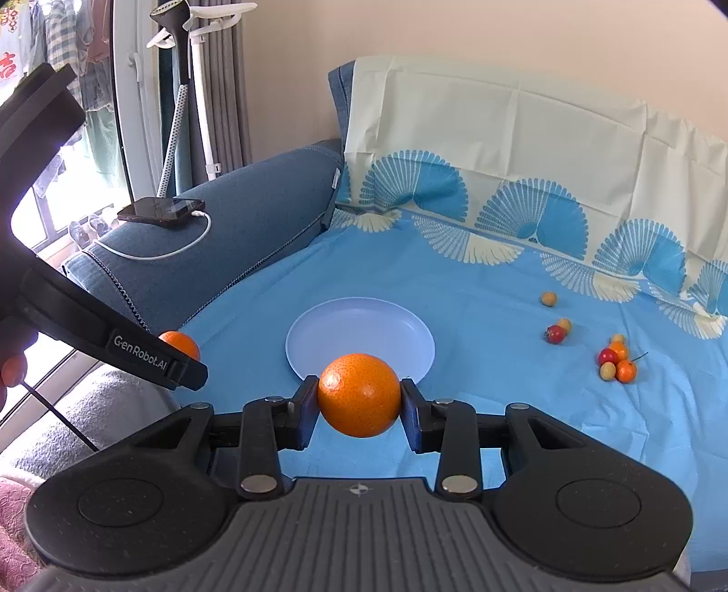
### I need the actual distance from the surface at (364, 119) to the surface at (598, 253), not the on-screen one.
63.7 cm

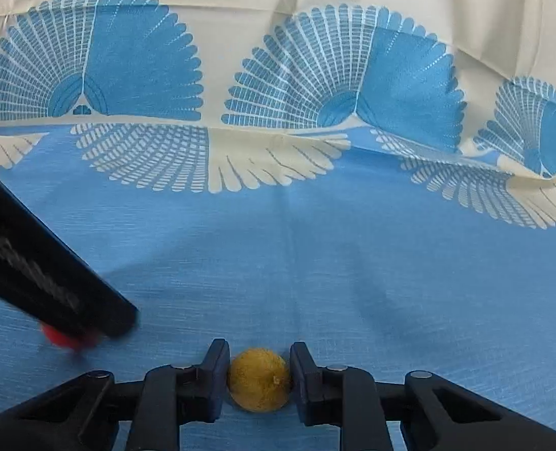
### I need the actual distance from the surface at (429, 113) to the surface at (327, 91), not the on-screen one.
11.5 cm

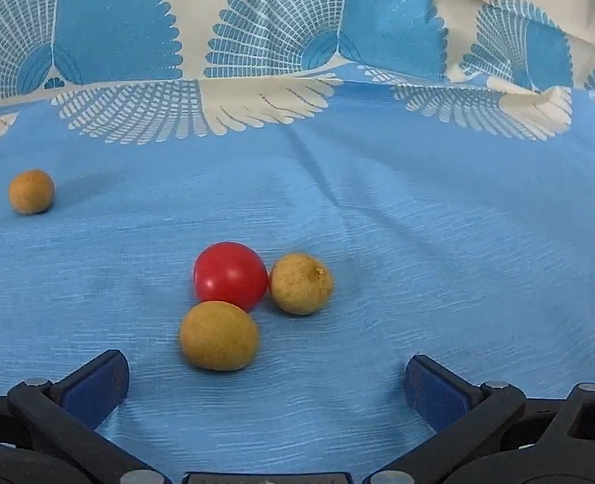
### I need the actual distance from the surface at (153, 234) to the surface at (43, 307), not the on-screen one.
6.6 cm

